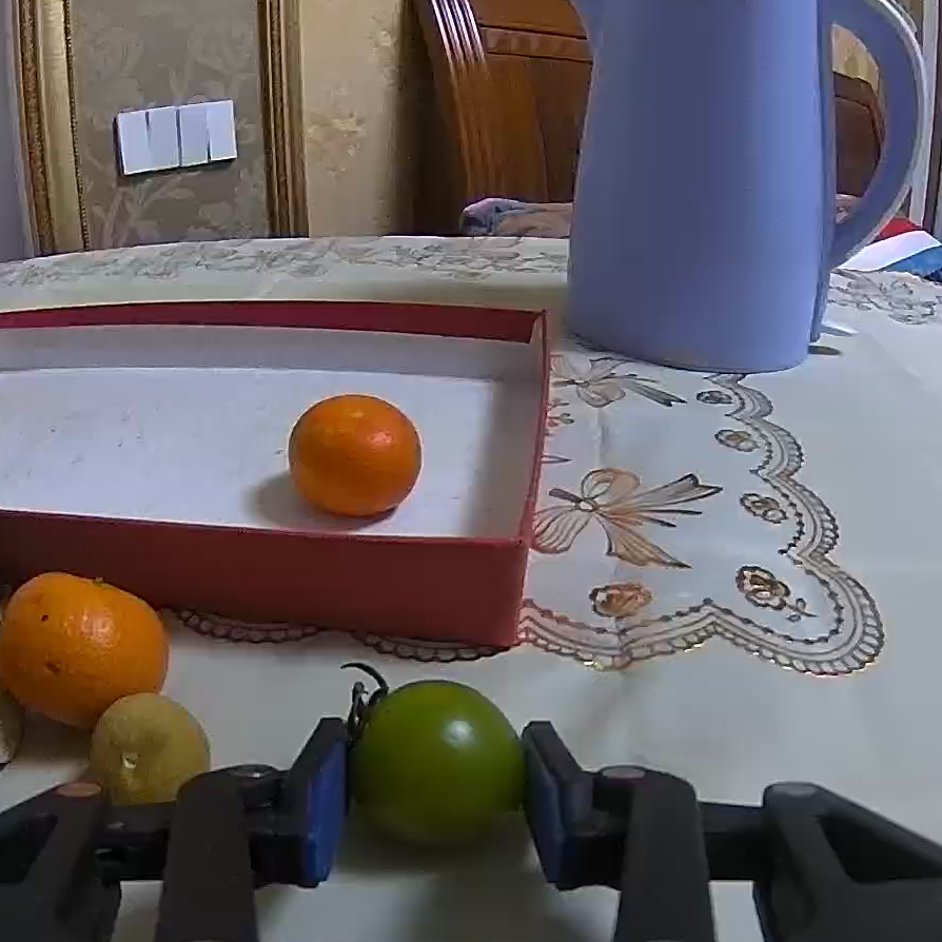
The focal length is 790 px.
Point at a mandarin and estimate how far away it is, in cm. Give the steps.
Pixel: (355, 455)
Edges: (288, 457), (422, 457)
Size in the image = 422 - 288 = 134 px
Real size ≈ 4.3 cm
Distance from the camera = focal length × real size / size in the image = 790 × 4.3 / 134 = 25.4 cm
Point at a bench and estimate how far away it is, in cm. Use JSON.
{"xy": [933, 680], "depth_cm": 18.7}
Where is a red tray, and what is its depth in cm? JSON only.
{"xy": [353, 569], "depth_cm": 19.6}
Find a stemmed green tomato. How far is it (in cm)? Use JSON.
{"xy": [437, 761], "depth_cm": 12.5}
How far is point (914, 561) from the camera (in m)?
0.236
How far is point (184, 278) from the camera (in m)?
0.547
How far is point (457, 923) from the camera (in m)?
0.137
